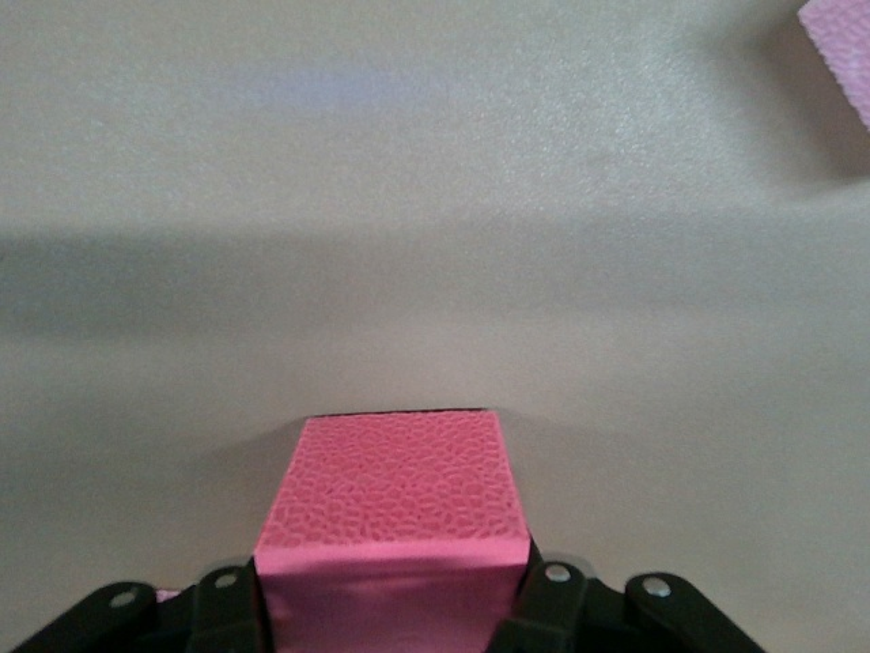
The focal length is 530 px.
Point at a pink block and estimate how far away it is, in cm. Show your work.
Location: (390, 550)
Edges: (263, 531), (526, 531)
Size in the image = 526 − 263 = 263 px
Actual size ≈ 5.7 cm
Distance = focal length × actual size / size in the image = 530 × 5.7 / 263 = 11.5 cm
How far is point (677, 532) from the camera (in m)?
0.191
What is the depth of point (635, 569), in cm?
19.4
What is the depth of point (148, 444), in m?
0.167
